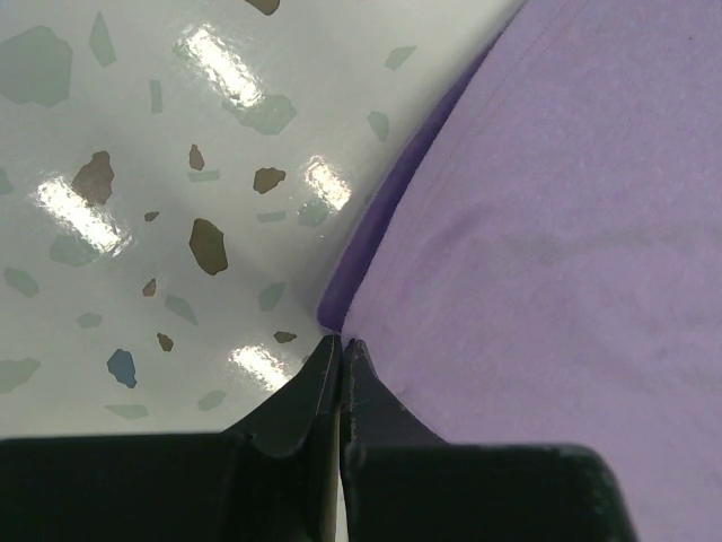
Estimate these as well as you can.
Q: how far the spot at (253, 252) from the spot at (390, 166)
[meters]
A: About 0.064 m.
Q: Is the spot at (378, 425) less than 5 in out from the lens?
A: Yep.
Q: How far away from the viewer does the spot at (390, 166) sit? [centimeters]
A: About 17.5 cm.
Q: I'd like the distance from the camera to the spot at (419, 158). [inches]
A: About 7.0 in.
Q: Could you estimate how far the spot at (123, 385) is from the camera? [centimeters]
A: About 16.5 cm.
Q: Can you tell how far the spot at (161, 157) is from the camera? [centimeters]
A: About 15.1 cm.
